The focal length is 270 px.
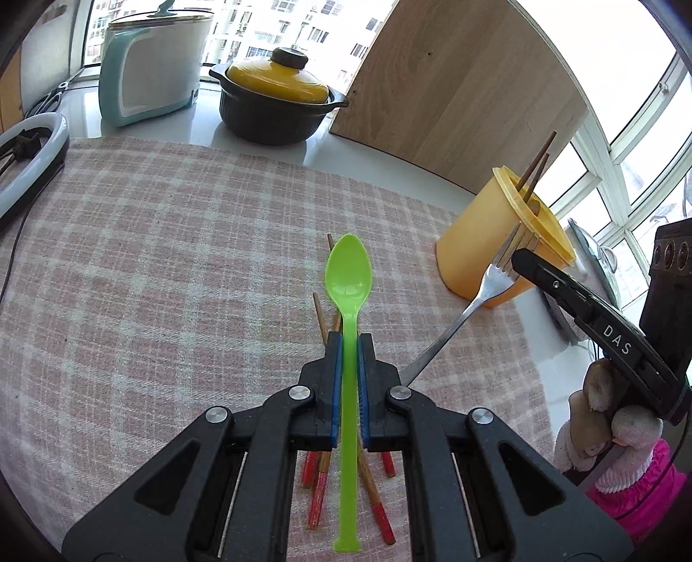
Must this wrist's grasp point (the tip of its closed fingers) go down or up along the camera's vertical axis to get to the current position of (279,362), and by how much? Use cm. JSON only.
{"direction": "down", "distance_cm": 3.0}

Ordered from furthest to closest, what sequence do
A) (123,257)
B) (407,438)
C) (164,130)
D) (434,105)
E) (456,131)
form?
1. (456,131)
2. (434,105)
3. (164,130)
4. (123,257)
5. (407,438)

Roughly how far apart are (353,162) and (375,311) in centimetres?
24.5

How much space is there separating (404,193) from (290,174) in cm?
18.4

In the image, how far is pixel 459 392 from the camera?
23.5 cm

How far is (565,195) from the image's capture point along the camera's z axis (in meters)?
0.758

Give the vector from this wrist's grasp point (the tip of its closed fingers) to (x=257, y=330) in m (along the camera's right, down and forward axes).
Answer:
(-0.066, 0.008, 0.056)

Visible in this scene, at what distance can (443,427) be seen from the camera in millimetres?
60

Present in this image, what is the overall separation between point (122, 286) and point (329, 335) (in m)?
0.167

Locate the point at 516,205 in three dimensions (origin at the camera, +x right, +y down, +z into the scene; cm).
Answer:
(16.1, -6.4, 21.1)

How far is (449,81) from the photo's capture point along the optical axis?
347 millimetres

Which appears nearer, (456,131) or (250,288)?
(250,288)

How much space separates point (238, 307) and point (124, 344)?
9.5cm

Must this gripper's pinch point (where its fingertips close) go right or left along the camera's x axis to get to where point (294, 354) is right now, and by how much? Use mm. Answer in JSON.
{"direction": "left", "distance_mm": 39}

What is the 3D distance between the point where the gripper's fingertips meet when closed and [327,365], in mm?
39

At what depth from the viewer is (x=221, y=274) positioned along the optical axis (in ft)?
0.642

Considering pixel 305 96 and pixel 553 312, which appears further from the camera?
pixel 553 312

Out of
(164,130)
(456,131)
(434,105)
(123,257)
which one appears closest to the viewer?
(123,257)

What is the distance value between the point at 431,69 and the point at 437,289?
0.358m

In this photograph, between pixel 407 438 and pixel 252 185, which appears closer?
pixel 407 438

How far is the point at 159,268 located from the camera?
171 mm

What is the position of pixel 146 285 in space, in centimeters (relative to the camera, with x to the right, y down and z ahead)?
(-15.1, 1.0, 15.9)

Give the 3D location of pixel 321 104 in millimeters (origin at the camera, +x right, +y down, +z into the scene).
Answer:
(-31, -206, 279)

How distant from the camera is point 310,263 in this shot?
0.791 feet

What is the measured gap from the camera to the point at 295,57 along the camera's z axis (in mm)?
247

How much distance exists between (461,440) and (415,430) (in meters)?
0.016

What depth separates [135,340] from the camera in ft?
0.450
